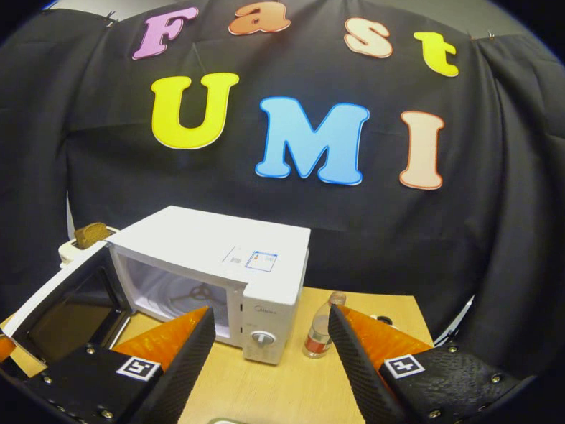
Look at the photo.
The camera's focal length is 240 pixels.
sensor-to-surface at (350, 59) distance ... 23.0 inches.
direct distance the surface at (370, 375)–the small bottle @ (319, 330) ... 13.9 inches.
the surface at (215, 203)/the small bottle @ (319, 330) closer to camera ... The small bottle @ (319, 330).
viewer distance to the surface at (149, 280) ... 19.2 inches.
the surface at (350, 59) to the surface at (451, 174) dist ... 22.2 inches.
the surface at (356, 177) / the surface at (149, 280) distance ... 26.2 inches.
